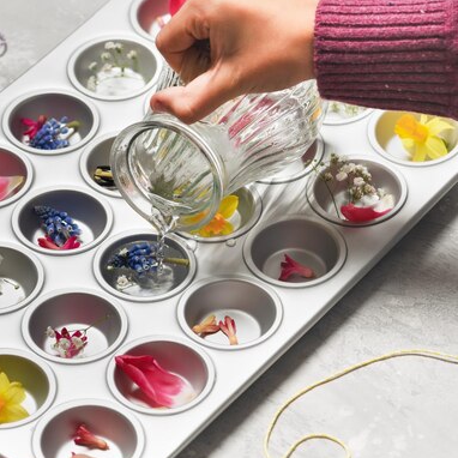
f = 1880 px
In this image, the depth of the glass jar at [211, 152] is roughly 35.8 in.
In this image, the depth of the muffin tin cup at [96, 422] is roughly 35.6 in.
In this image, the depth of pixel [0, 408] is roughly 35.6 in.
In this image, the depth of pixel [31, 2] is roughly 44.5 in.
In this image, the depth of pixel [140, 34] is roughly 42.3 in.
